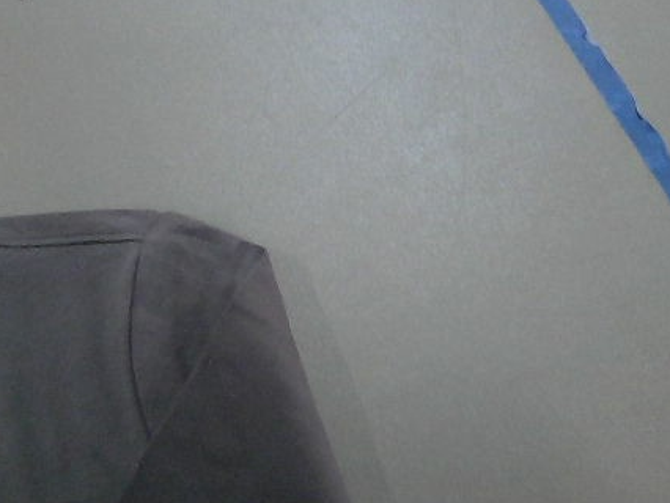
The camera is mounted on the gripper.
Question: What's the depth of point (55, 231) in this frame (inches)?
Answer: ~11.8 in

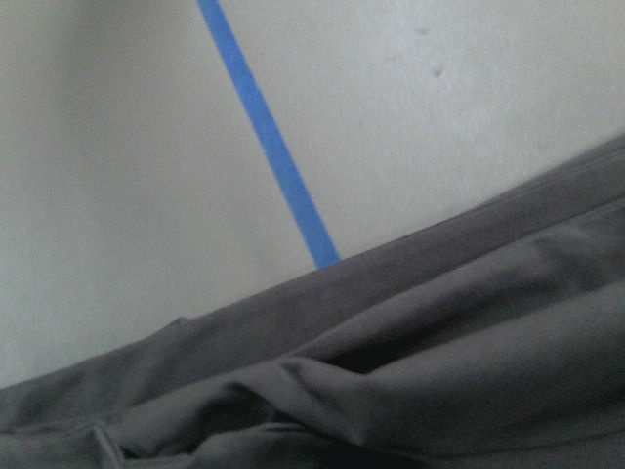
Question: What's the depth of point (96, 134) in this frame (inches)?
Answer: ~9.1 in

